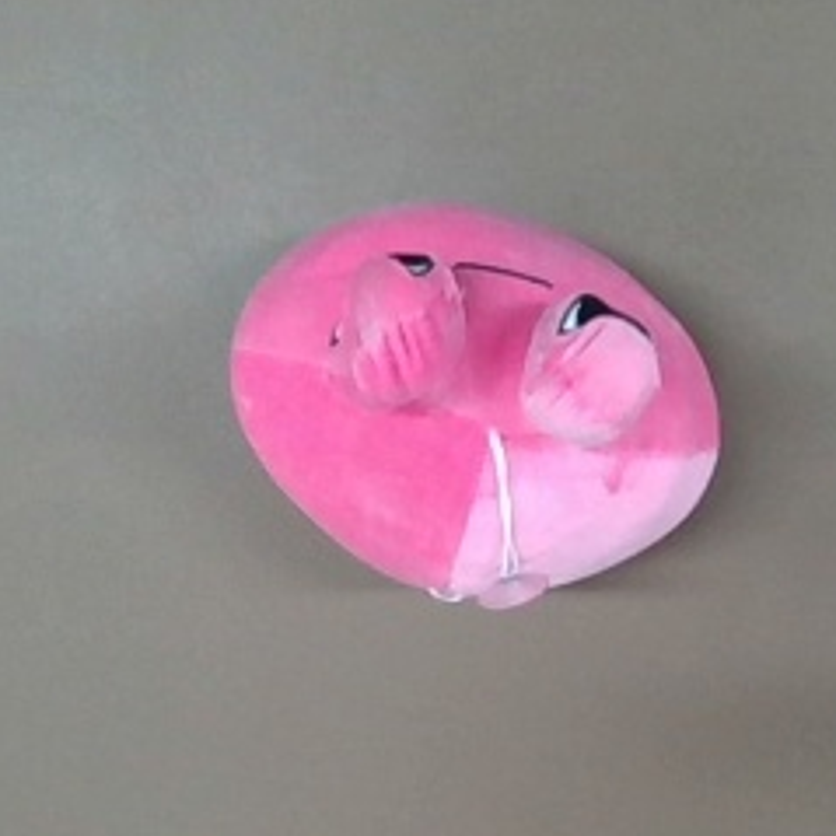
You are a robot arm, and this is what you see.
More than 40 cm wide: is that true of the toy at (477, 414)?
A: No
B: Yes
A
